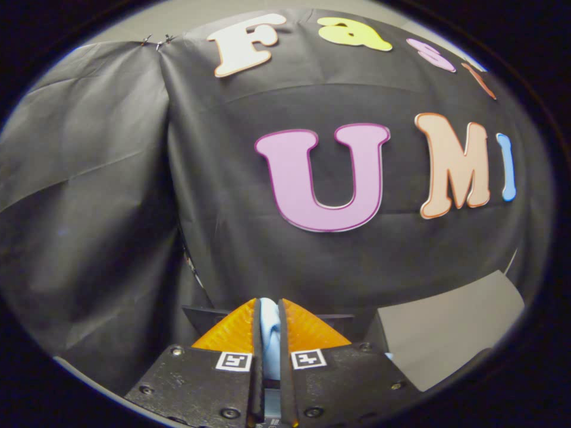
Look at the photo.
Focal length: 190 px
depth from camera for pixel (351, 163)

41.2 cm

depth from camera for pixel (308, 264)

53.5 cm

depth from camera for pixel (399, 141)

35.8 cm

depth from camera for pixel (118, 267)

29.1 cm

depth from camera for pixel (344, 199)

45.5 cm

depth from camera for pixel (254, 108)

40.2 cm

